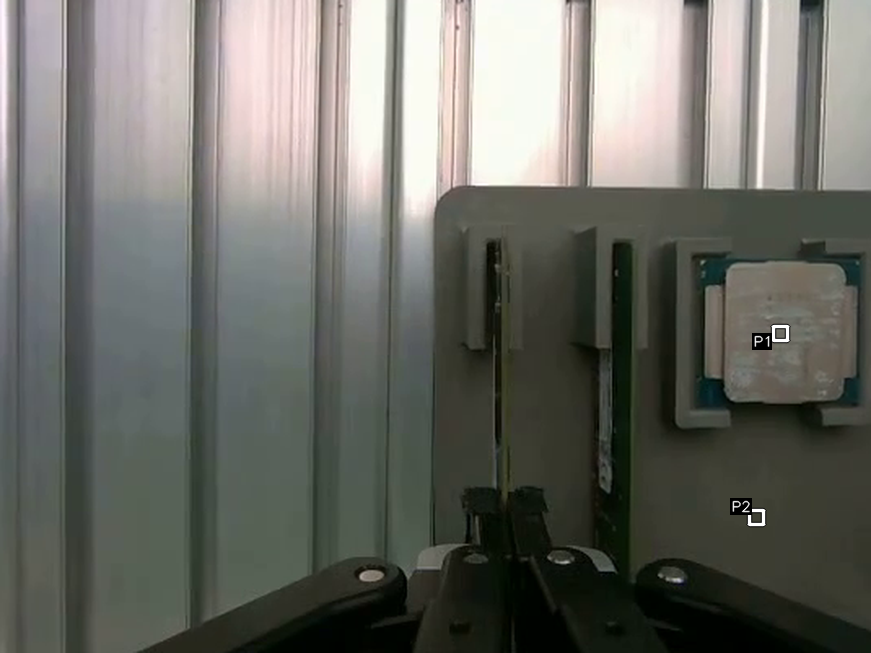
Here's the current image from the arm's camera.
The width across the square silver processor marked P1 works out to 1.6 inches.
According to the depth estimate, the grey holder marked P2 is 8.2 inches from the camera.
